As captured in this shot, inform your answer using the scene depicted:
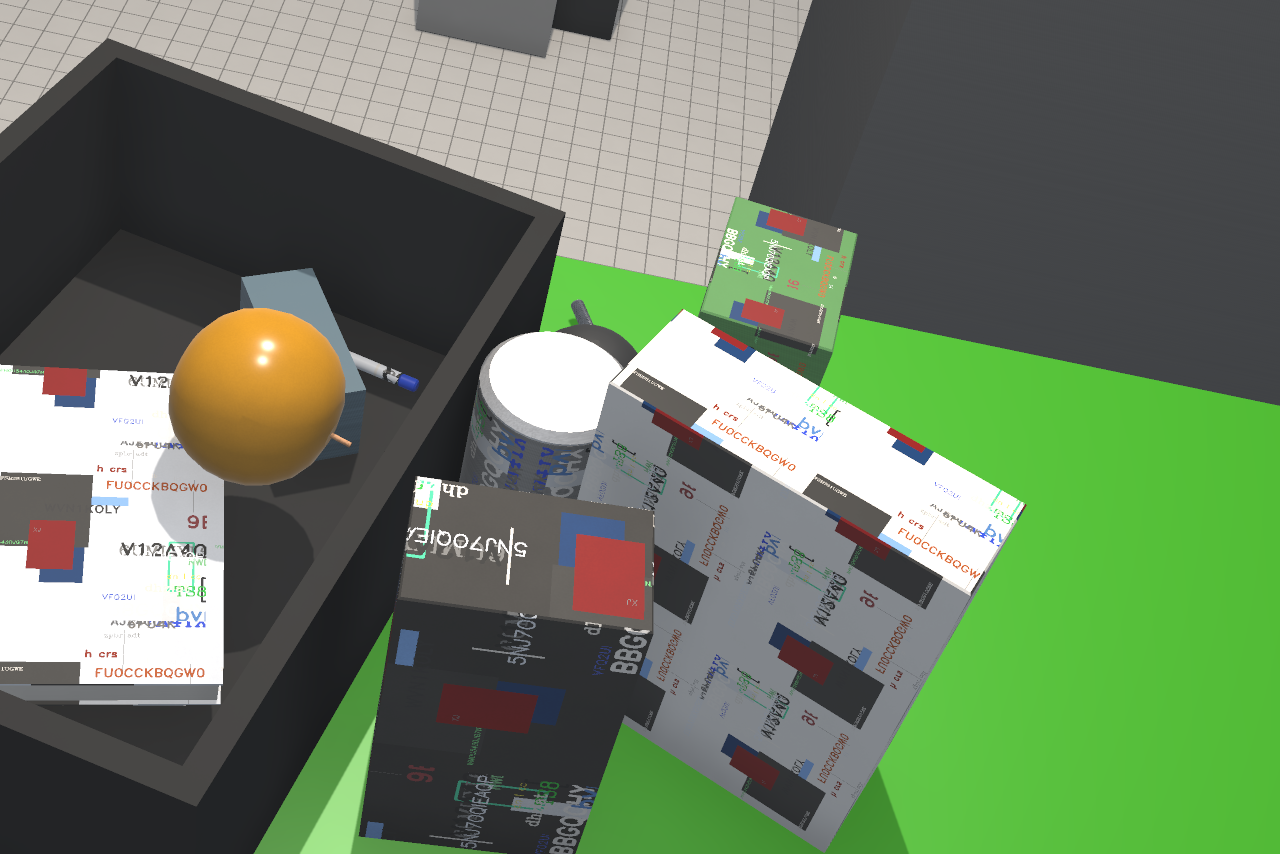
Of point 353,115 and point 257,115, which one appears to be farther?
point 353,115

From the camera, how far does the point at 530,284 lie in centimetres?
82.9

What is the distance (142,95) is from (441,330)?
199 mm

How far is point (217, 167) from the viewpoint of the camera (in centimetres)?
88.9

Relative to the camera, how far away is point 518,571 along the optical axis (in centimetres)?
61.7

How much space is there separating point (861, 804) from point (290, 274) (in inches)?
15.73

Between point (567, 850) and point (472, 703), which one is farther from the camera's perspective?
point (567, 850)

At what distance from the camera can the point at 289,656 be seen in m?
0.633

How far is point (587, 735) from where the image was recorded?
25.98 inches

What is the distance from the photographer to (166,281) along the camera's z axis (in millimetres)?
922

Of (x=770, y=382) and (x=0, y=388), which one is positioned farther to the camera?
(x=0, y=388)

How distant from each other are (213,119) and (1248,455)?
25.16 inches

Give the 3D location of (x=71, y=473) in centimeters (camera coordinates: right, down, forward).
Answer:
(-26.0, 2.1, 76.0)

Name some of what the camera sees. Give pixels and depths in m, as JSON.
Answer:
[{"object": "box", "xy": [785, 569], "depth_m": 0.668}]

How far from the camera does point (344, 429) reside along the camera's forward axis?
0.847 m

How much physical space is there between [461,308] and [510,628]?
325mm

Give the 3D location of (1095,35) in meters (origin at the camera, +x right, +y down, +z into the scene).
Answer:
(0.414, -0.356, 1.509)

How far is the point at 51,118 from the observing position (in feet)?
2.688
